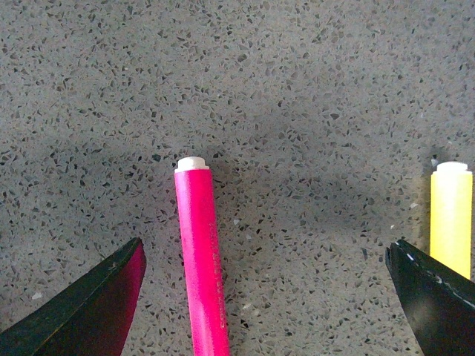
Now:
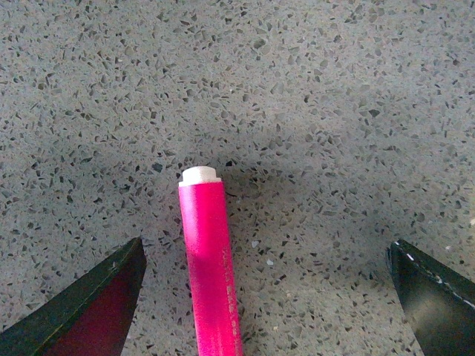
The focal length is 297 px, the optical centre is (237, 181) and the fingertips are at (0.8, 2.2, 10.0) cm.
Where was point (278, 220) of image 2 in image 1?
[256, 202]
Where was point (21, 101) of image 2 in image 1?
[42, 100]
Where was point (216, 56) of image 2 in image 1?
[206, 67]
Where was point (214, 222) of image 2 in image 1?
[203, 203]
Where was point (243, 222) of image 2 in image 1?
[227, 204]
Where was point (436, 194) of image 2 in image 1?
[383, 183]
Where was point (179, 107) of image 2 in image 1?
[175, 109]
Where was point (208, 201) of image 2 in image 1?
[198, 185]
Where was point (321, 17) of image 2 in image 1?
[293, 37]
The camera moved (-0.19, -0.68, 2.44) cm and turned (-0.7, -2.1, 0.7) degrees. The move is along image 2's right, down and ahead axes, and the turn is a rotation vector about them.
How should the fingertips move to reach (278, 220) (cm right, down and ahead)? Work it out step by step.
In image 1: (256, 202)
Lens distortion: small
With the camera's turn undone = (256, 202) rotated by (0.7, 2.1, -0.7) degrees = (267, 198)
Disparity in y = 198 - 220 = -22 px
Pixels from centre = 198 - 181 = 17 px
Depth = (focal length * move down - pixels from centre * move ahead) / disparity = (297 * (-0.68) - 17 * 2.44) / (-22) = (-201.96 - 41.48) / (-22) = -243.44 / (-22) = 11.1 cm
Right of the camera = (x - centre x) * depth / focal length = (278 - 237) * 11.1 / 297 = 1.5 cm
Down from the camera = (y - centre y) * depth / focal length = (220 - 181) * 11.1 / 297 = 1.5 cm
From the fingertips = (right, down, depth) - fingertips = (1.5, 1.5, 11.1) - (0.8, 2.2, 10.0) = (0.7, -0.7, 1.1) cm
Between the fingers? maybe
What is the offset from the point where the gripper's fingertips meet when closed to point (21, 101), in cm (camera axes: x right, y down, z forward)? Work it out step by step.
In image 1: (42, 100)
Lens distortion: small
With the camera's turn undone = (42, 100) rotated by (0.7, 2.1, -0.7) degrees = (56, 100)
Disparity in x = 56 - 21 = 35 px
Pixels from centre = 56 - 237 = -181 px
Depth = (focal length * move right - pixels from centre * move ahead) / disparity = (297 * (-0.19) - (-181) * 2.44) / 35 = (-56.43 - (-441.64)) / 35 = 385.21 / 35 = 11.0 cm
Right of the camera = (x - centre x) * depth / focal length = (21 - 237) * 11.0 / 297 = -8.0 cm
Down from the camera = (y - centre y) * depth / focal length = (101 - 181) * 11.0 / 297 = -3.0 cm
From the fingertips = (right, down, depth) - fingertips = (-8.0, -3.0, 11.0) - (0.8, 2.2, 10.0) = (-8.8, -5.2, 1.0) cm
Between the fingers? no
